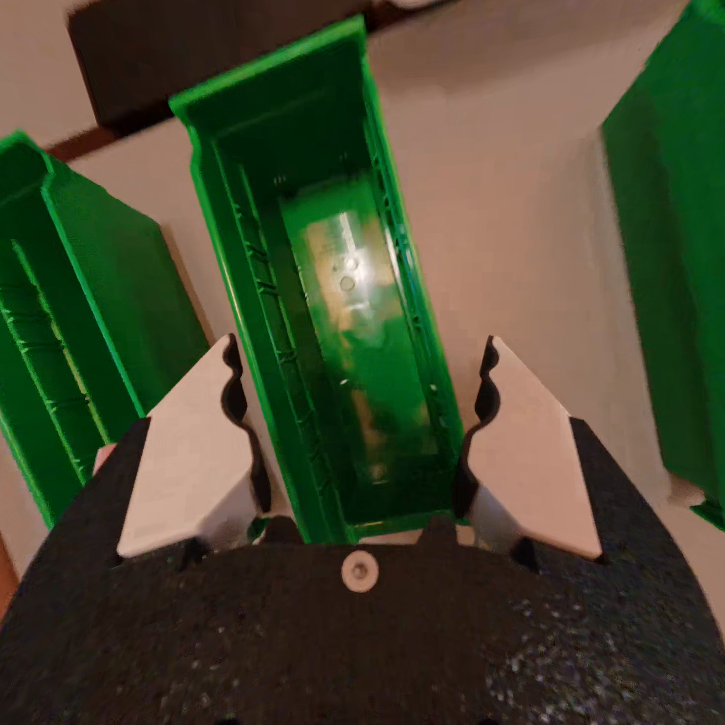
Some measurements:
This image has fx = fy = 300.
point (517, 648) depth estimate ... 4.2 centimetres
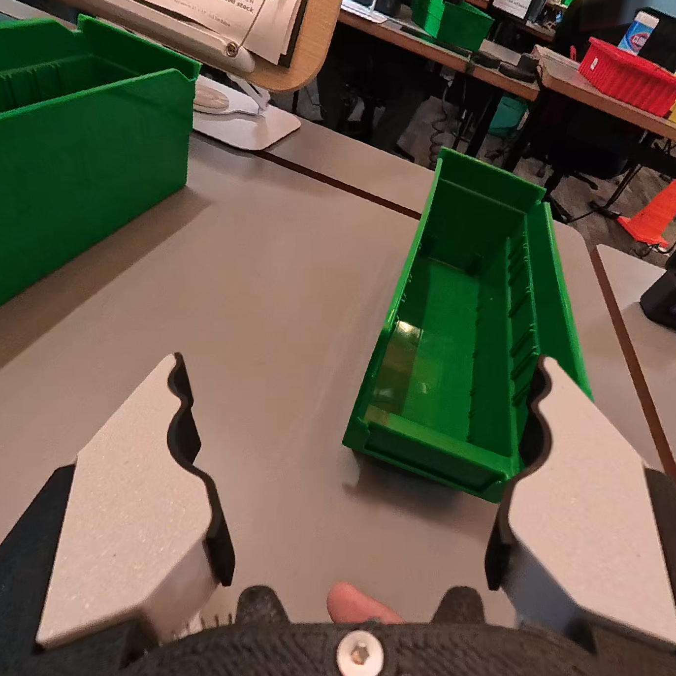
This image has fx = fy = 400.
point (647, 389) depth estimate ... 37.4 centimetres
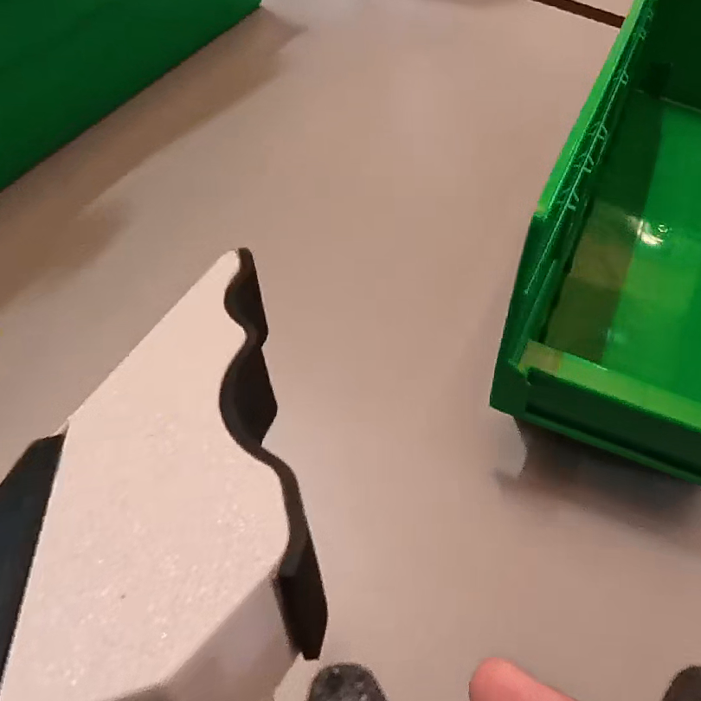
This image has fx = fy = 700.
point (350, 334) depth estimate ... 29.2 centimetres
